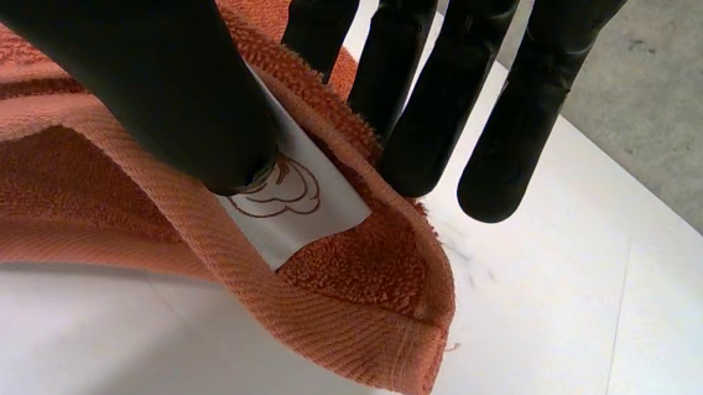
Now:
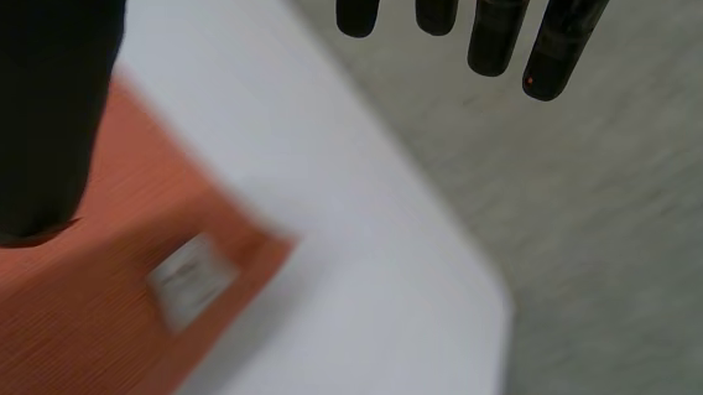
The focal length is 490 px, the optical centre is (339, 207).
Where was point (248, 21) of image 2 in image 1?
hidden
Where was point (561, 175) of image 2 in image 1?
out of view
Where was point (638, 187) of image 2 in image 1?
out of view
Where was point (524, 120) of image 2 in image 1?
[689, 68]
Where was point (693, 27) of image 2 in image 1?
out of view
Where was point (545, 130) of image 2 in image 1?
out of view
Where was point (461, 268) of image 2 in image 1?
[648, 238]
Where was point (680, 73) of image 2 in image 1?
out of view
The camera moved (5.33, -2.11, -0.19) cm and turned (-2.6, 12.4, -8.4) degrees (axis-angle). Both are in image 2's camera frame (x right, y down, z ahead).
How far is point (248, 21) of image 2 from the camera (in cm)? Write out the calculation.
Same point in image 1: hidden, so can't triangulate
Estimated depth ~ 46.7 cm
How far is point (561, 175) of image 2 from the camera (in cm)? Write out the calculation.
Same point in image 1: out of view, so can't triangulate
Estimated depth ~ 57.7 cm
